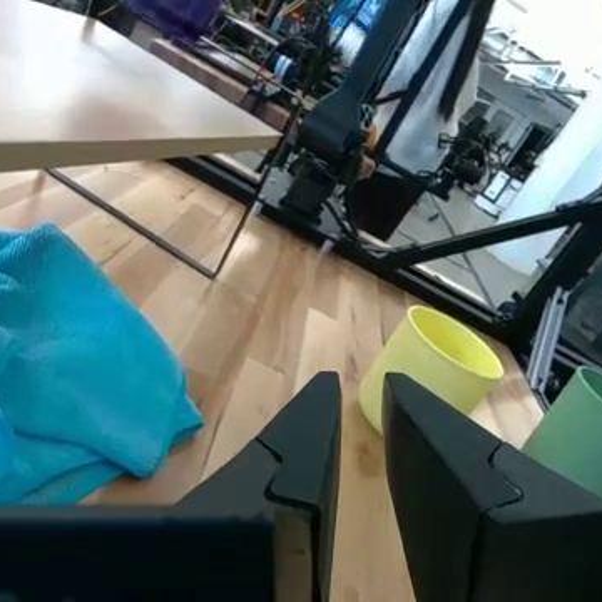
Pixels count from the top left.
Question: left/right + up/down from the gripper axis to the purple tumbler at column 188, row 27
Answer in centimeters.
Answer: 10.1 centimeters left, then 10.8 centimeters up

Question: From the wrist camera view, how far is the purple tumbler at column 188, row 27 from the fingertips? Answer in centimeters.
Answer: Approximately 34.3 centimeters

